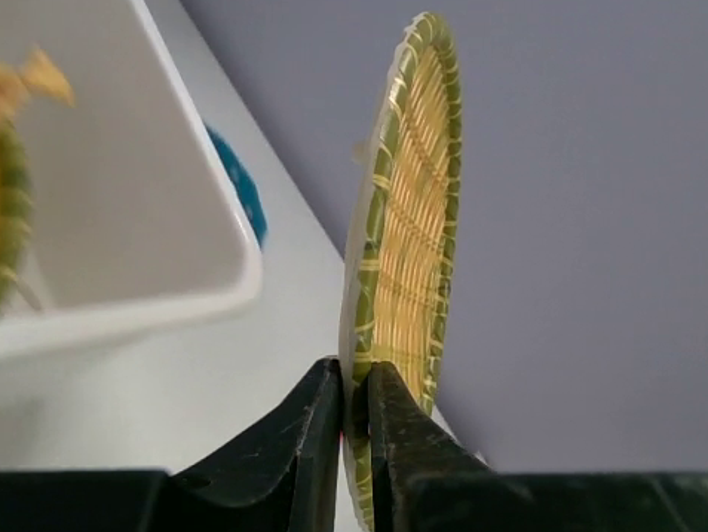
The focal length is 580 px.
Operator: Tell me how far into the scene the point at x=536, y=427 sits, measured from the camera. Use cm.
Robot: 68.7 cm
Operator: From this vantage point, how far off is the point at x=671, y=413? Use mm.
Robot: 619 mm
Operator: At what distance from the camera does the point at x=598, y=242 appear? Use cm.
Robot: 61.4 cm
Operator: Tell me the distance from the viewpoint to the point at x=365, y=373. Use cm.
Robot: 13.6 cm
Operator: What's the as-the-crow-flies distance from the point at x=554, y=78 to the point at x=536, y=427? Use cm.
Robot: 39.8 cm
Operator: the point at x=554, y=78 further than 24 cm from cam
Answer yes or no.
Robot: yes
